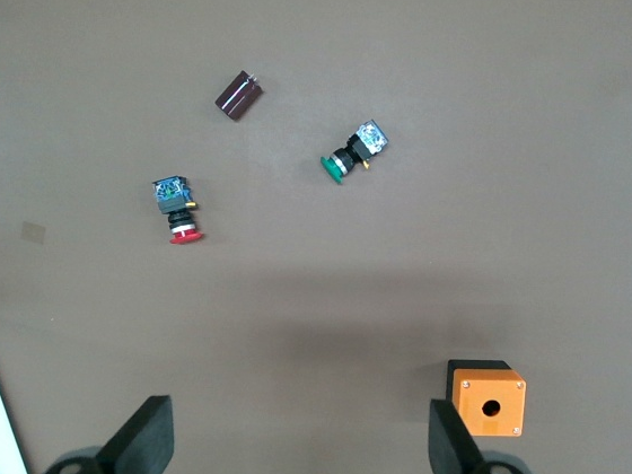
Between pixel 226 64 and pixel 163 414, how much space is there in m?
0.479

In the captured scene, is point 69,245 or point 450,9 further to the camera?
point 69,245

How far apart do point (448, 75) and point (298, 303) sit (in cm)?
33.7

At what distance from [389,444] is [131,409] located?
354mm

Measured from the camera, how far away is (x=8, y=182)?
0.567m

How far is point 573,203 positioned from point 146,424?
21.91 inches

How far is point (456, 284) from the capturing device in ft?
1.804

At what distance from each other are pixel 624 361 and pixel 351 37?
0.542 metres

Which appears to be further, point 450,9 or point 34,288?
point 34,288

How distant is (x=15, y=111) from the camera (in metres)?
0.557

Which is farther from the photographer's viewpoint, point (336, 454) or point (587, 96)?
point (336, 454)

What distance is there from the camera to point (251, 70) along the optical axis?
1.758 feet

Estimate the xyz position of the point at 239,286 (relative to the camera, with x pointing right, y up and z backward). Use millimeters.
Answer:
(-98, -64, -566)

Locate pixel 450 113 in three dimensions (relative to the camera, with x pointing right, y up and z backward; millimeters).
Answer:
(164, 150, -528)

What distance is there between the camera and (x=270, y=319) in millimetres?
569

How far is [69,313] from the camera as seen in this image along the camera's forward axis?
22.95 inches

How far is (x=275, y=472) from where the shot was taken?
59.2 cm

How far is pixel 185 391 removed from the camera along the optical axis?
58.6 cm

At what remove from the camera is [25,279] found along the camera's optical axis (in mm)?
581

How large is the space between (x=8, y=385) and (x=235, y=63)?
52.4 cm

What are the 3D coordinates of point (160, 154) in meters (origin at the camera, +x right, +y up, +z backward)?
(-0.193, 0.103, -0.553)
